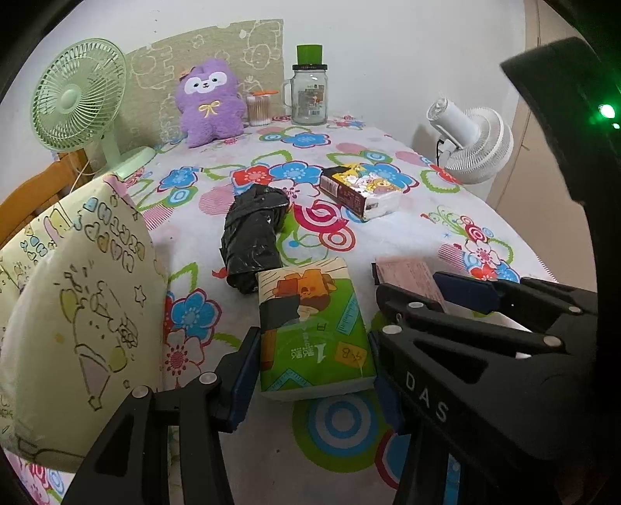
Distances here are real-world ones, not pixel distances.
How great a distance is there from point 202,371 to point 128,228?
0.10 metres

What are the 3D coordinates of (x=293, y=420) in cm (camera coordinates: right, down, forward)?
(-1.0, 7.8, 10.7)

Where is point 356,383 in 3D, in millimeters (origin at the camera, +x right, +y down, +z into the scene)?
(19, 50, 98)

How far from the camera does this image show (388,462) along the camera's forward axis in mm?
89

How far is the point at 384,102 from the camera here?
22.12 inches

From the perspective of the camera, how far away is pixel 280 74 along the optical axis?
43.4 centimetres

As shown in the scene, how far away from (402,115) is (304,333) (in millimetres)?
783

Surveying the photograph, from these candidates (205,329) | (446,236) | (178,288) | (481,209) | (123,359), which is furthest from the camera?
(481,209)

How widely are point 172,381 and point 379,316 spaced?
138 millimetres

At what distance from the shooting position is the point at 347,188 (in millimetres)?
209

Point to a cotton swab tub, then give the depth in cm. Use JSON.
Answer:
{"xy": [259, 109], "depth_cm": 42.7}

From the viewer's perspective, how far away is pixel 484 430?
1.21 inches

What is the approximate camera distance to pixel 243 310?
15.2cm

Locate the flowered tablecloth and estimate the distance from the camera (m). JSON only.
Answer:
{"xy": [408, 225], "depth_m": 0.209}

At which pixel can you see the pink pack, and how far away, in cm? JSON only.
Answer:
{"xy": [408, 272], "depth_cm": 15.5}

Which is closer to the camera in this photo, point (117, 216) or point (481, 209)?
point (117, 216)

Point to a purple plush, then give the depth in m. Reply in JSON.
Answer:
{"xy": [210, 105], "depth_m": 0.347}

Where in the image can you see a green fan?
[78,97]

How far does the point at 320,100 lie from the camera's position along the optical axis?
15.72 inches

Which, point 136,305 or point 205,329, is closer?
point 136,305

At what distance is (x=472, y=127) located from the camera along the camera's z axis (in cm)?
48.6

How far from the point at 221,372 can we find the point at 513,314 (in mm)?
148

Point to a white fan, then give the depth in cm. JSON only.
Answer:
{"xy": [474, 144], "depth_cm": 51.1}
